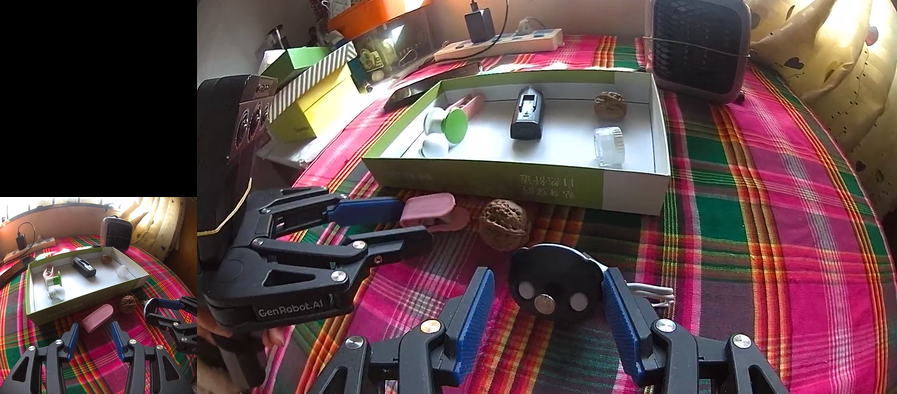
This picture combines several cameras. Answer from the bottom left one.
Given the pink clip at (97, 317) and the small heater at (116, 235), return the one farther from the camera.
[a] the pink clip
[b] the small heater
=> b
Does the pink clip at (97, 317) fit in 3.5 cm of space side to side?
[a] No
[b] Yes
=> b
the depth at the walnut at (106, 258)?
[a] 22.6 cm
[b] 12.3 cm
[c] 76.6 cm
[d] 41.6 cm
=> a
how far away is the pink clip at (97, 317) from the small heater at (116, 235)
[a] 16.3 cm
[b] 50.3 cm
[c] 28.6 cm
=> c
